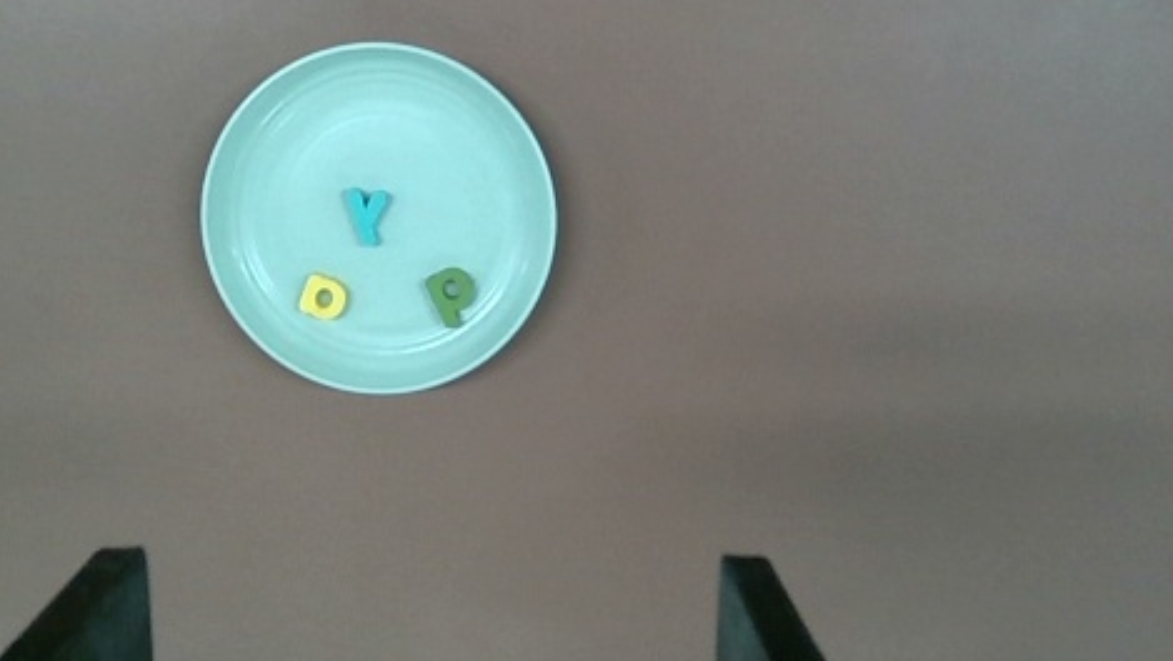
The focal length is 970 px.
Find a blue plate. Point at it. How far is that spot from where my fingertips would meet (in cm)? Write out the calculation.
Where the fingertips would meet: pixel (442, 577), depth ≈ 16.4 cm
Blue plate: pixel (381, 196), depth ≈ 55.9 cm
Ahead = object depth − fingertip depth = 55.9 − 16.4 = 39.5 cm
Right of the fingertips ≈ -6.1 cm
Down from the fingertips ≈ -7.6 cm
Straight-line distance = √(ahead² + right² + down²) = √(39.5² + (-6.1)² + (-7.6)²) = 40.7 cm
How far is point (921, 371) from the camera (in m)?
0.576
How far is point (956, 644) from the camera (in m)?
0.600
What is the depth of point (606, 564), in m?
0.597
